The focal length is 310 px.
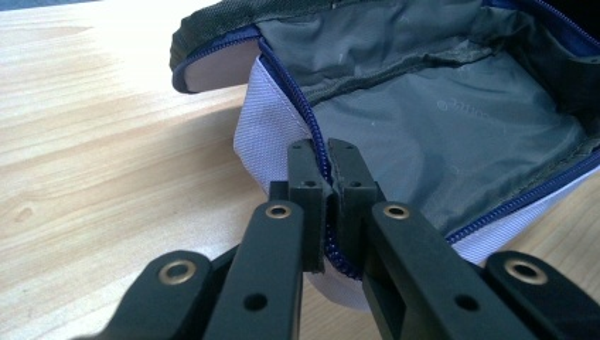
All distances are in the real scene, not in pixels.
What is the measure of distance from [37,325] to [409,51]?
0.27 meters

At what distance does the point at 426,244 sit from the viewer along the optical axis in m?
0.06

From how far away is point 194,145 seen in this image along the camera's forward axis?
0.739 ft

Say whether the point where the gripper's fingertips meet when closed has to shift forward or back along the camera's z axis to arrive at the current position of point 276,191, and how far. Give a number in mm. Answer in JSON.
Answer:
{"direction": "back", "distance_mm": 18}

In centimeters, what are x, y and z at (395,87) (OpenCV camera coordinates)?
(6.0, -5.2, 19.2)

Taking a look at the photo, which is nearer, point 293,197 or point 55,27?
point 293,197

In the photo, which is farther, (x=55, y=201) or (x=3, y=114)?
(x=3, y=114)

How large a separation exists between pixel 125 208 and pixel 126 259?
0.03 m

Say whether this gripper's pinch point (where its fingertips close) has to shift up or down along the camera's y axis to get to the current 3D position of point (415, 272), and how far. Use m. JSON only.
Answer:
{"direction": "down", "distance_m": 0.023}

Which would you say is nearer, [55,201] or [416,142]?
[416,142]

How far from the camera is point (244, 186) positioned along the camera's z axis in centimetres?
21.6

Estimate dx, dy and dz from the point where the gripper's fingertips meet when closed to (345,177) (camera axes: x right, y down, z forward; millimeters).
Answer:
(8, 7, -24)

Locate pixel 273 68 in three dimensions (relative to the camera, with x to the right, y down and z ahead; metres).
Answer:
(-0.010, -0.038, 0.115)

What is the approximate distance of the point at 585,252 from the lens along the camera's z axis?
0.24 m

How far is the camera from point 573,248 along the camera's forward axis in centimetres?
24.3

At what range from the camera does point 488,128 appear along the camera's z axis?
0.18 metres

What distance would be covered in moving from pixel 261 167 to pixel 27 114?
0.20 metres

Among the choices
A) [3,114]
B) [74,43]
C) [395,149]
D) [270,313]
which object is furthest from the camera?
[74,43]

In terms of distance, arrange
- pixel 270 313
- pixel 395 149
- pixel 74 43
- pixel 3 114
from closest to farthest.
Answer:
pixel 270 313 → pixel 395 149 → pixel 3 114 → pixel 74 43

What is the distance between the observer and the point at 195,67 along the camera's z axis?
0.512 ft

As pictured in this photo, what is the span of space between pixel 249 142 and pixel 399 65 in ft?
0.43

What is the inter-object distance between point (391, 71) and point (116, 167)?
19.4cm

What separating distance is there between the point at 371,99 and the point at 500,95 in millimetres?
88

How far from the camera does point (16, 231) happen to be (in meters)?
0.17

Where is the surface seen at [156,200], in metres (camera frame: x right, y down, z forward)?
(-0.093, 0.019, 0.197)

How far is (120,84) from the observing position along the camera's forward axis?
0.24 m

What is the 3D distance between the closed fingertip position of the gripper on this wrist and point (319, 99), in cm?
7.4
